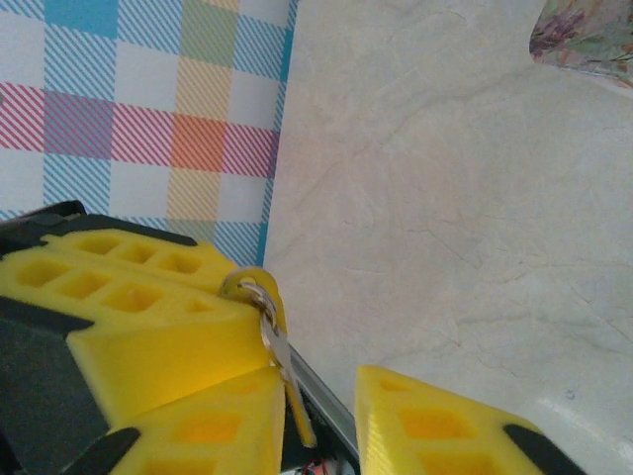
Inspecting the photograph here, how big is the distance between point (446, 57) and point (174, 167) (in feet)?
1.531

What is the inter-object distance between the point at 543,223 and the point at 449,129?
0.119 m

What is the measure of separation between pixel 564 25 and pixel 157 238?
0.196 metres

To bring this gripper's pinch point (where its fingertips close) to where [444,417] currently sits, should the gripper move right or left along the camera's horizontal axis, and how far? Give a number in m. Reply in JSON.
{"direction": "right", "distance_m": 0.022}

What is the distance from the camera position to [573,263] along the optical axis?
0.814ft

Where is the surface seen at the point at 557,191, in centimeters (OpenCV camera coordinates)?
(16.4, -3.2, 25.7)

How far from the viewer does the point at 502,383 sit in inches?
11.33

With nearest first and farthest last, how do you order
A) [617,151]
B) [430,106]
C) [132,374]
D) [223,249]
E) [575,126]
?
1. [132,374]
2. [617,151]
3. [575,126]
4. [430,106]
5. [223,249]

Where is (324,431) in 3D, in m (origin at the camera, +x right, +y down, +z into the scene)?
(0.016, 0.241, 0.483)

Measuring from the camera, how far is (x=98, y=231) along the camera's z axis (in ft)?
0.364

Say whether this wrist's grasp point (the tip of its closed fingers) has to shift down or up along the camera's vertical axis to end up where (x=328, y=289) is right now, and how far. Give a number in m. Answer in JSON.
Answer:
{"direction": "down", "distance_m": 0.030}

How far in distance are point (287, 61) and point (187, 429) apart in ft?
2.356

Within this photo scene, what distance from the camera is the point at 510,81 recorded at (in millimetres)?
289

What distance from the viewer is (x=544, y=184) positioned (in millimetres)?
265

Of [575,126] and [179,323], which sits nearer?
[179,323]

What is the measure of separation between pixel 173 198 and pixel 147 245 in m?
0.589

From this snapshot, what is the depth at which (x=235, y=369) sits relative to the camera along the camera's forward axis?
86 mm

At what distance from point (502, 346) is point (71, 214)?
0.288m

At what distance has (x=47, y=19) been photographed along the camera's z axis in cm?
52.4

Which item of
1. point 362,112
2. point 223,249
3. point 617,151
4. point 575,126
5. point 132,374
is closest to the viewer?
point 132,374

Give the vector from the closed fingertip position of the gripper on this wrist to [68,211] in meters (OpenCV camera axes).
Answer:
(-0.092, -0.045, 0.051)

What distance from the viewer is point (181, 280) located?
95mm

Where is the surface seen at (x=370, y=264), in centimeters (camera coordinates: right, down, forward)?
(6.5, 2.9, 43.0)

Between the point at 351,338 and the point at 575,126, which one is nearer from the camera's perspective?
the point at 575,126

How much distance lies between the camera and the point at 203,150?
26.15 inches

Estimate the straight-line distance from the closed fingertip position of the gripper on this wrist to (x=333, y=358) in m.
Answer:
0.414

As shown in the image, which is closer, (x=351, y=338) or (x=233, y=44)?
(x=351, y=338)
